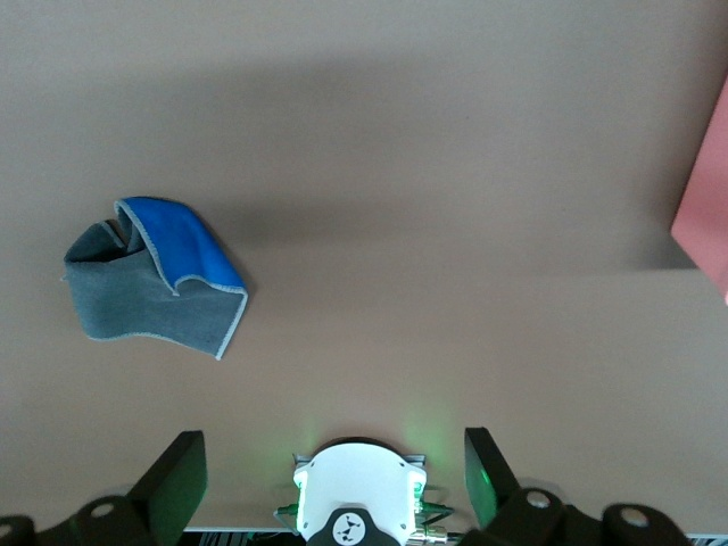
### What distance is the point at (75,218) from the camera at?
43.8 cm.

### What's the as-the-crow-flies distance from the point at (180,348) to the point at (625,205)?
50.1 cm.

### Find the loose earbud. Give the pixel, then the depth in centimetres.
Not in frame.

